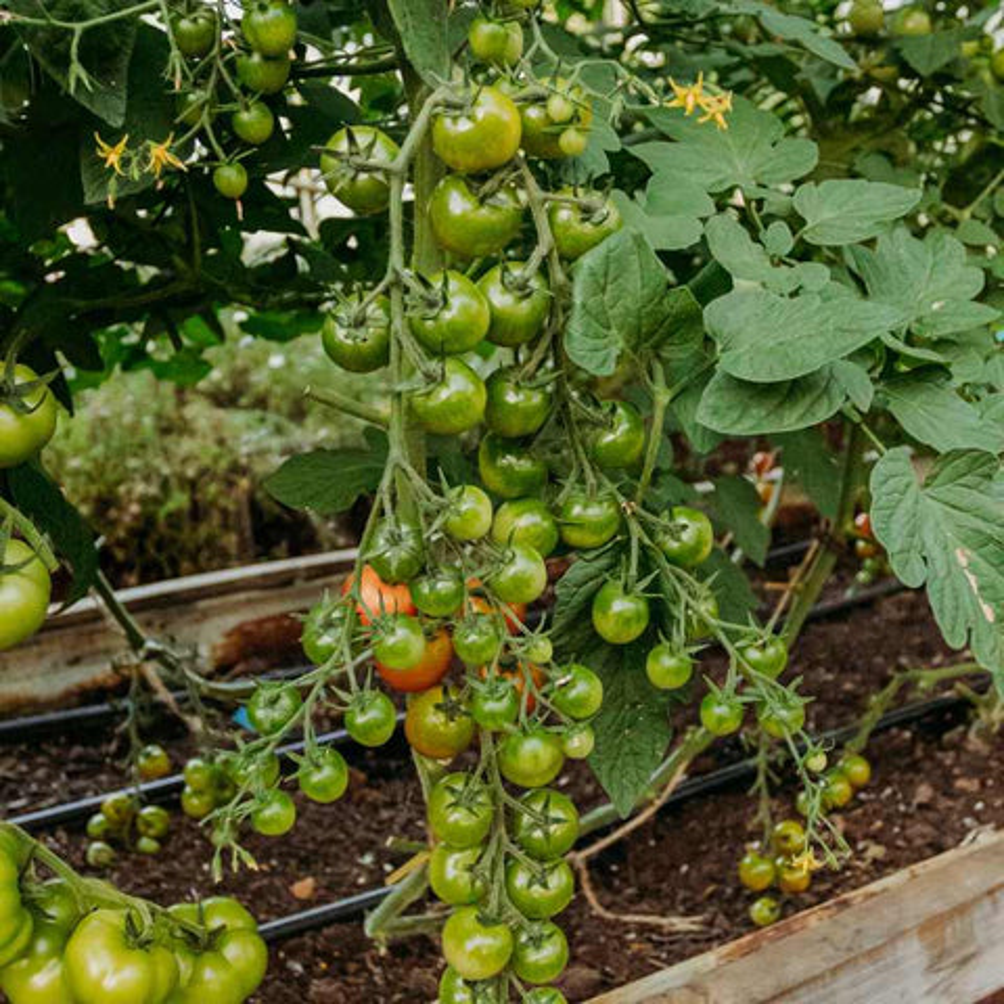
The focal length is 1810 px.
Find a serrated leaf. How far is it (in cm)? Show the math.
Location: (791, 331)
Endpoints: (714, 337), (902, 318)
Size in pixels = sqrt((902 - 714)^2 + (337 - 318)^2) = 189 px
True size: about 7.4 cm
Depth = focal length * true size / size in pixels = 1810 * 7.4 / 189 = 70.9 cm
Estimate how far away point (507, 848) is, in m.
0.733
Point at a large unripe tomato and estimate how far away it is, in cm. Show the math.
Location: (473, 216)
Endpoints: (429, 208), (519, 226)
Size in pixels = sqrt((519 - 429)^2 + (226 - 208)^2) = 92 px
True size: about 3.5 cm
Depth = focal length * true size / size in pixels = 1810 * 3.5 / 92 = 68.9 cm
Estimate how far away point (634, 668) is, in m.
0.803
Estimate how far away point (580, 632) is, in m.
0.793
